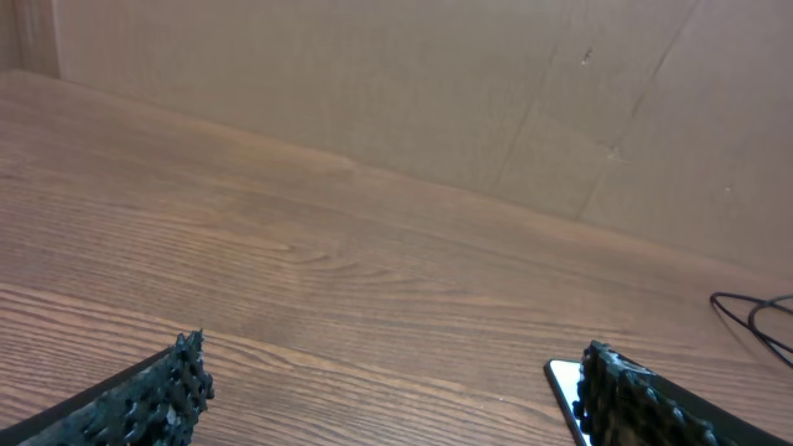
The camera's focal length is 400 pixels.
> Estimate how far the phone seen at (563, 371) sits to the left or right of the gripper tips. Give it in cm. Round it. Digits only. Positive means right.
14
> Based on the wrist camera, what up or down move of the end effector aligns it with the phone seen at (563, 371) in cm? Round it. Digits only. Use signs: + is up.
-19
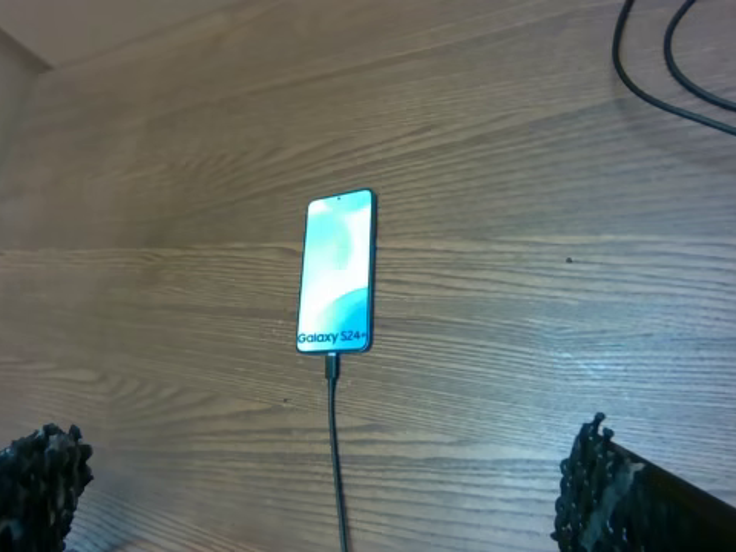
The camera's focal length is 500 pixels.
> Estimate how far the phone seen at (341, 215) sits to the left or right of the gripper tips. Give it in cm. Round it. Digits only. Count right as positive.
1
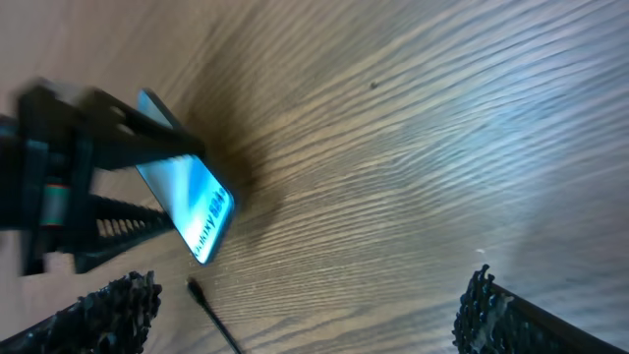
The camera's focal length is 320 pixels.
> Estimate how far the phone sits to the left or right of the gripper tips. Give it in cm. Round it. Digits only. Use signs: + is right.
-9
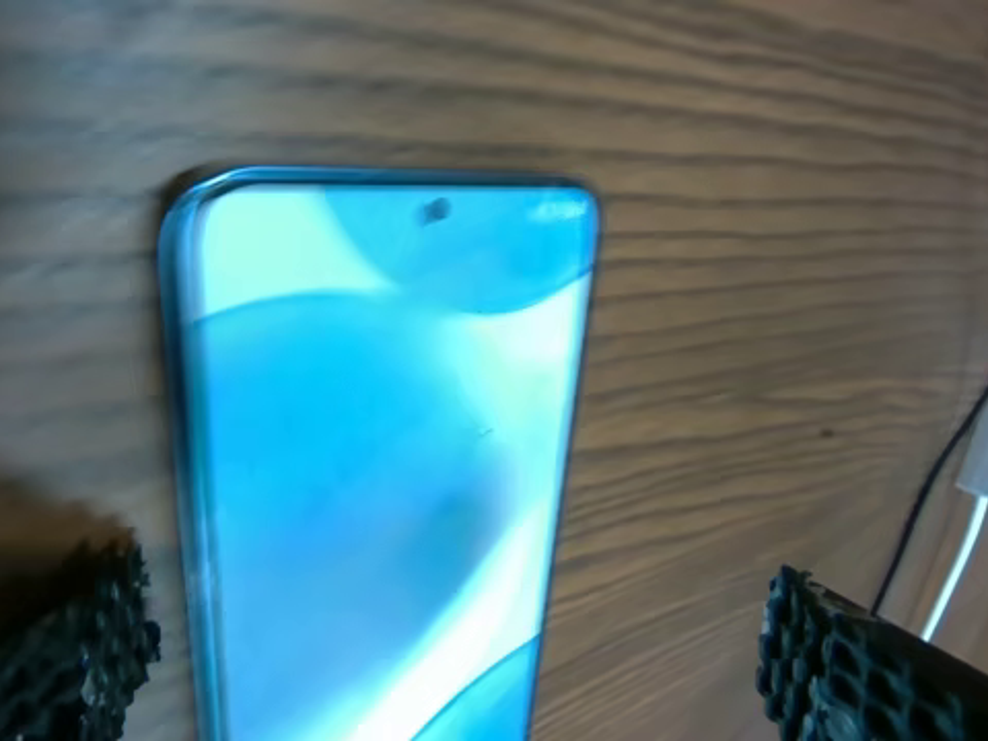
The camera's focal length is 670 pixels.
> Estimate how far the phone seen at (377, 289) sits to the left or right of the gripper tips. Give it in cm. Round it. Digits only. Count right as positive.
-1
